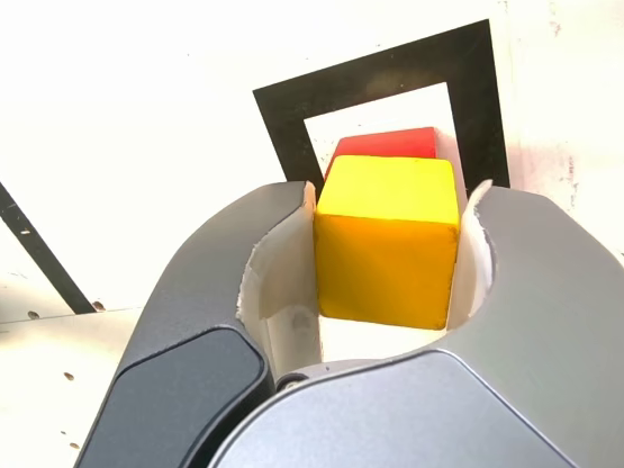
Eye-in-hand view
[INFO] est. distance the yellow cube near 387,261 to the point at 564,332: 2 inches.
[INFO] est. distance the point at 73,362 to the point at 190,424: 13 inches.
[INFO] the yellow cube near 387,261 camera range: 4 inches.
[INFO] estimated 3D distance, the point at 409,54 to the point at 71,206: 8 inches.
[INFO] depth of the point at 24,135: 9 inches.
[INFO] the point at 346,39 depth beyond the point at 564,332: 4 inches.
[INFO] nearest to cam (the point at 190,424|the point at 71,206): The point at 190,424.
